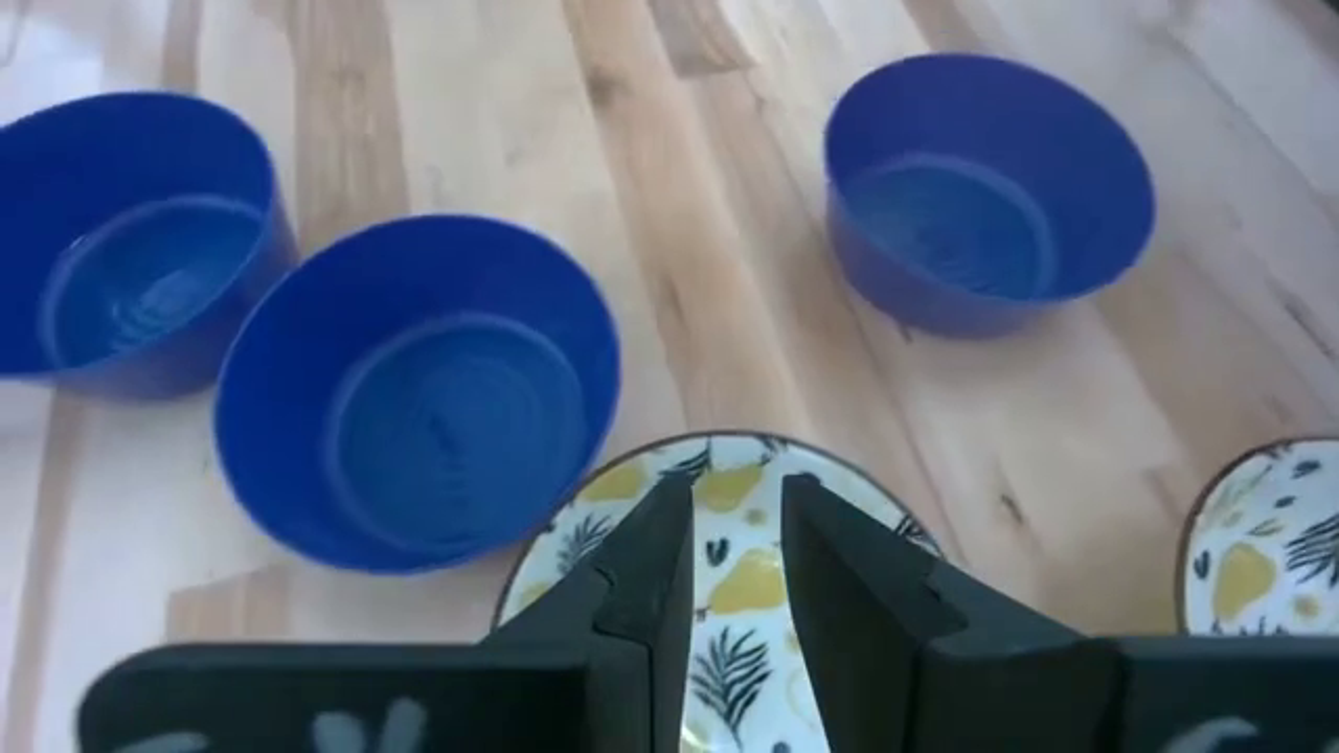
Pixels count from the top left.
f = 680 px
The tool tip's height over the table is 115 mm.
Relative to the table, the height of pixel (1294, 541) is 19 mm.
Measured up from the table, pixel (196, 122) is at 36 mm.
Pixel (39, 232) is 16 mm above the table.
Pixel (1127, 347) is 0 mm above the table.
